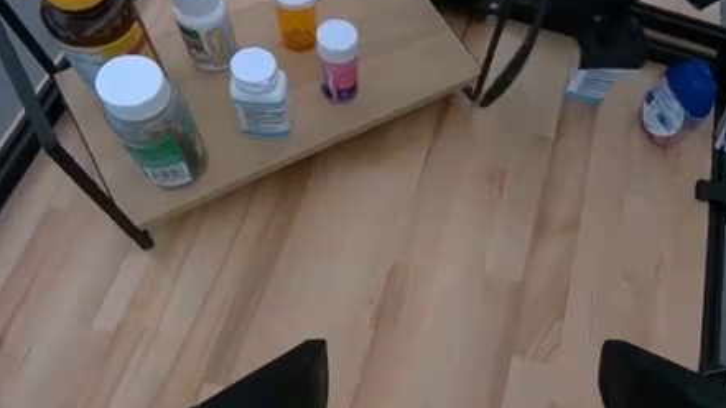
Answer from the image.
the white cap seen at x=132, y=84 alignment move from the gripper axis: left: 0.234 m, up: 0.056 m
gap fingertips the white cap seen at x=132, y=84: 0.410 m
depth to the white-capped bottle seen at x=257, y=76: 0.459 m
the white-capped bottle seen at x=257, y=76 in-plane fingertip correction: left: 0.155 m, up: 0.062 m
